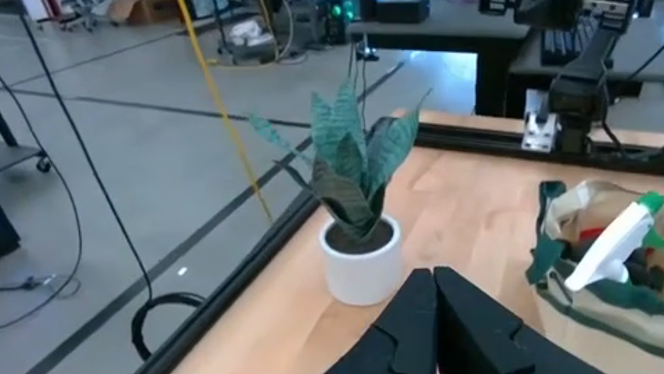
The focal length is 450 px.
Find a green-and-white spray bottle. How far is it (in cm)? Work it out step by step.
Pixel: (628, 234)
Endpoints: (570, 289), (654, 222)
Size in the image = √((654 − 570)² + (289 − 222)²) = 107 px
Physical size ≈ 8.0 cm
Distance = focal length × physical size ÷ size in the image = 450 × 8.0 ÷ 107 = 33.6 cm
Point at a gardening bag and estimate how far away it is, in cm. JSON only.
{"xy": [628, 326], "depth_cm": 34.2}
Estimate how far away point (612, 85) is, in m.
0.958
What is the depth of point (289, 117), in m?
3.287
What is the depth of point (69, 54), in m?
5.063
